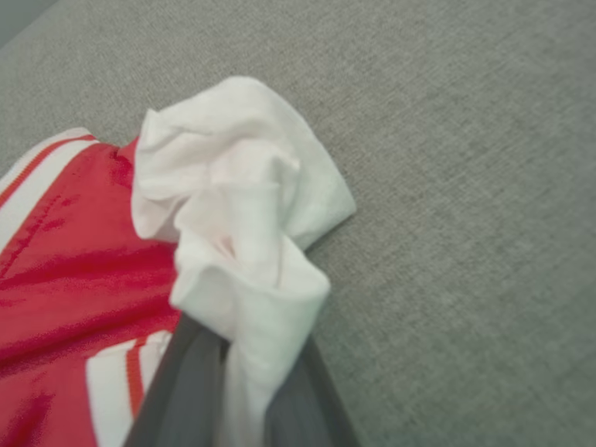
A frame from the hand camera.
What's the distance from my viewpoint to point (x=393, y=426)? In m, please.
0.094
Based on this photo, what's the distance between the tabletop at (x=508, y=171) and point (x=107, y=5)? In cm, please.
22.5
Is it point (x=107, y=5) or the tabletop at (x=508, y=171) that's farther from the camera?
point (x=107, y=5)
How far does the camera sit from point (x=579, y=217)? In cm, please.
10.9
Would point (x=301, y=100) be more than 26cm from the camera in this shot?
no
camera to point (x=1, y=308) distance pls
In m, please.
0.123
